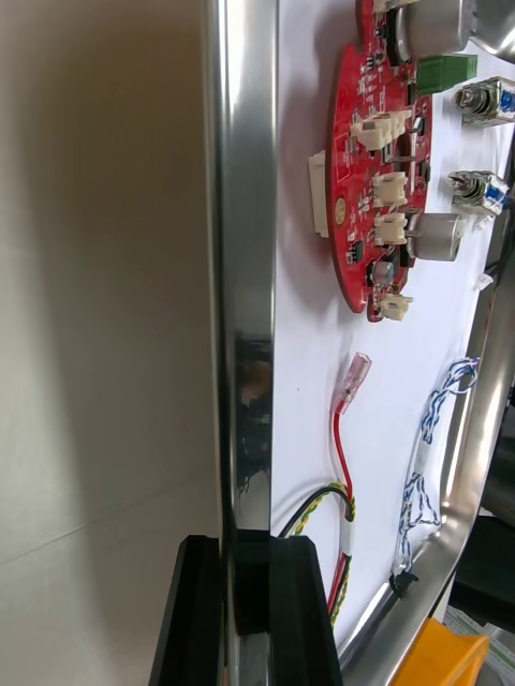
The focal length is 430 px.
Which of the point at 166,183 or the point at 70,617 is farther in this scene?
the point at 70,617

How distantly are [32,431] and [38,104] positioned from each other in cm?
8.8

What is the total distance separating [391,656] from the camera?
270 mm

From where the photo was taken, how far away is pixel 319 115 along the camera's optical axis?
15.2cm

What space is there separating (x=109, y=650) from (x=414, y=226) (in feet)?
0.712

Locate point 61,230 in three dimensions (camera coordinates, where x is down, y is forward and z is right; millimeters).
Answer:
(-30, 112, -50)

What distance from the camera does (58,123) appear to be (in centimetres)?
10.5

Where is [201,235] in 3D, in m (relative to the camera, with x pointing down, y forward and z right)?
(-0.035, 0.138, -0.015)

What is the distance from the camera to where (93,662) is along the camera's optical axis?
0.550 feet

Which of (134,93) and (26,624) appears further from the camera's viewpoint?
(26,624)

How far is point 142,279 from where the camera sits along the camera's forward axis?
130 mm

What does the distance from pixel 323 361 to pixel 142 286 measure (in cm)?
9.8

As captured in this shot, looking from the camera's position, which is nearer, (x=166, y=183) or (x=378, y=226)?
(x=166, y=183)

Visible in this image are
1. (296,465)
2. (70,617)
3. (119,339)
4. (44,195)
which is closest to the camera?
(44,195)

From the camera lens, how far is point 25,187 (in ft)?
0.342

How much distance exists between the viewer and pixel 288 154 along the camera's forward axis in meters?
0.149

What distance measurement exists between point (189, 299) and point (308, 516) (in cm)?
14.3

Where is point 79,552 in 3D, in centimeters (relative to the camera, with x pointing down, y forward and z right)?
(7.4, 14.8, -5.9)

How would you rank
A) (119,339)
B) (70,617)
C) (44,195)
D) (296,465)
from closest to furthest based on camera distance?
(44,195), (119,339), (70,617), (296,465)

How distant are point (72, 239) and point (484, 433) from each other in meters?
0.347

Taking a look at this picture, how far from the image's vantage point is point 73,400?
12.9cm

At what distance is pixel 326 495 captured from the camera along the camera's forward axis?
0.770 feet

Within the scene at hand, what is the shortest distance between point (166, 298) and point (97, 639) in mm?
138
